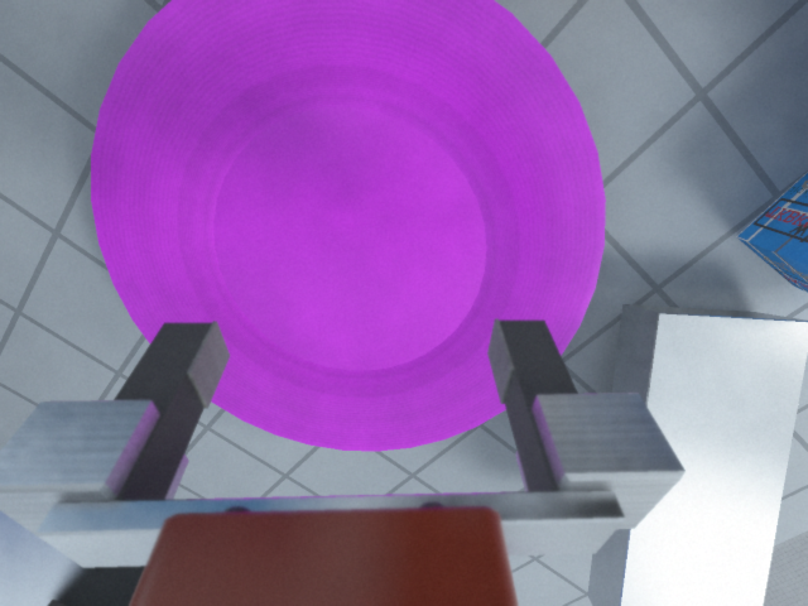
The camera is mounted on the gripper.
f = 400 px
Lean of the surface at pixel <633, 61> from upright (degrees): 90
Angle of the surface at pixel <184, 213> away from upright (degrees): 70
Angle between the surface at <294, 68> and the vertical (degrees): 70
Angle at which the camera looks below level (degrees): 64
